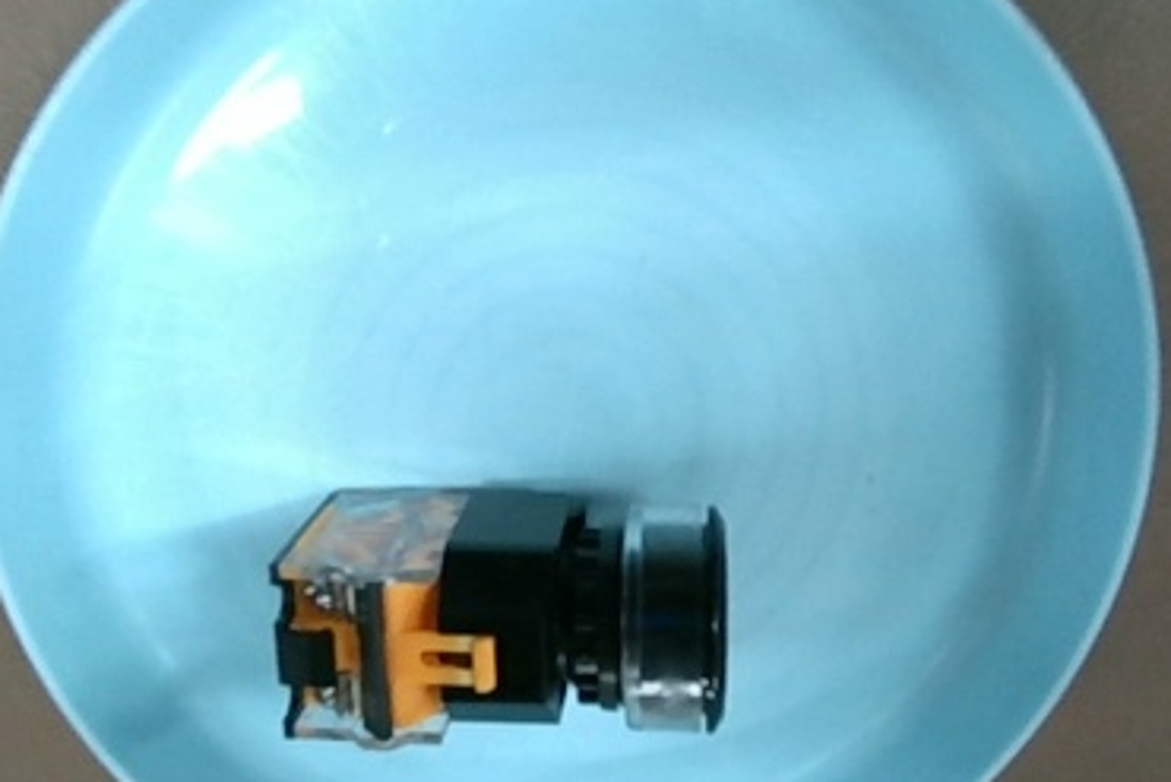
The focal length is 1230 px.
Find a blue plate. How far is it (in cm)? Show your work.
Pixel: (542, 150)
Edge pixels: (61, 708), (1055, 64)
Apparent span = √((1055 − 61)² + (708 − 64)²) = 1184 px
Physical span ≈ 18.3 cm
Distance = focal length × physical span ÷ apparent span = 1230 × 18.3 ÷ 1184 = 19.0 cm
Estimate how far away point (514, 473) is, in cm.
20.6
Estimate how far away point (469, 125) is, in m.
0.189
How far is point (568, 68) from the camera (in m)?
0.187
